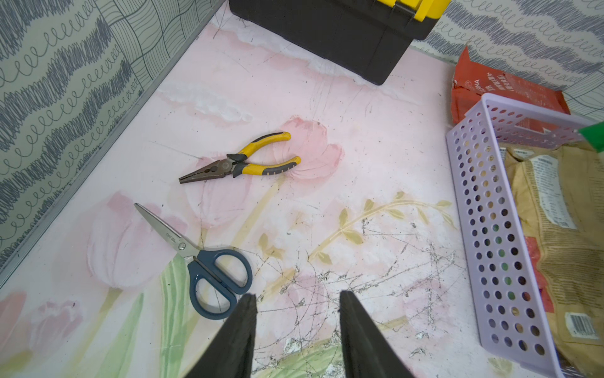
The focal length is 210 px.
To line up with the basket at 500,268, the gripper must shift right.
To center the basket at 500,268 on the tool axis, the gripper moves 24.1 cm right and 11.1 cm down.
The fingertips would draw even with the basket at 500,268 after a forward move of 12.1 cm.
